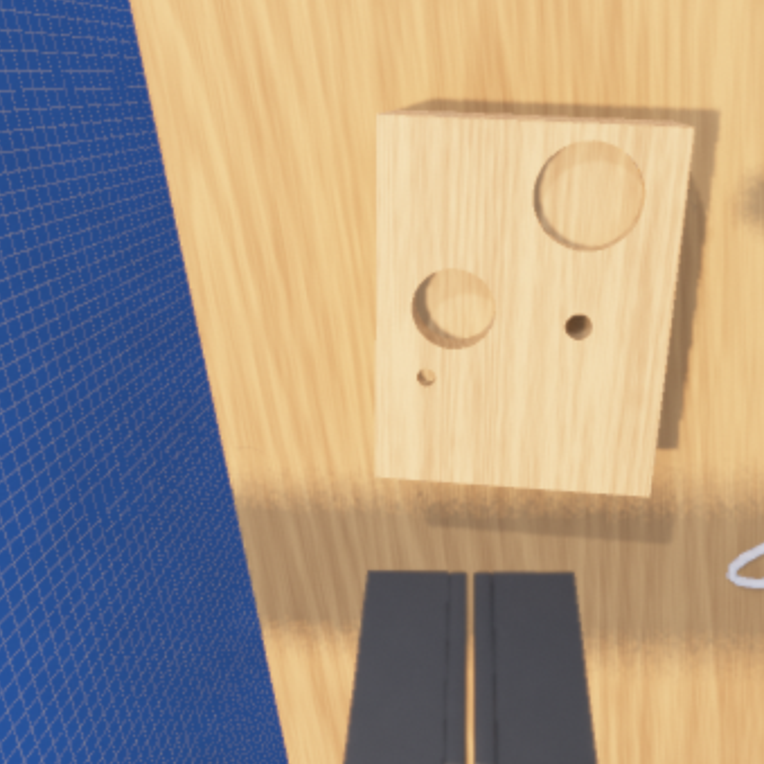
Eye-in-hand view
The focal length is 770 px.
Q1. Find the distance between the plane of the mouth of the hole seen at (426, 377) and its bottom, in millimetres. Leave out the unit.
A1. 5

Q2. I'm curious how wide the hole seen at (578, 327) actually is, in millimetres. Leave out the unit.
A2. 10

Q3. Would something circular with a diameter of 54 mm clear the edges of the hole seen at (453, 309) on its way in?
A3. No.

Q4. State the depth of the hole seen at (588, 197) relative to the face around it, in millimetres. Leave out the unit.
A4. 8

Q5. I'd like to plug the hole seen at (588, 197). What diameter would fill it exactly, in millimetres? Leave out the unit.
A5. 39

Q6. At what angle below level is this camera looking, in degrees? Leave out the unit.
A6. 66

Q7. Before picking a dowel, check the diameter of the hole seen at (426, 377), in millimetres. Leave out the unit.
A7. 7

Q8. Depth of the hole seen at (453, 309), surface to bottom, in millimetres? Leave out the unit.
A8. 12

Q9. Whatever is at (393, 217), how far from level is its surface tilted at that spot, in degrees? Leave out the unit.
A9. 0

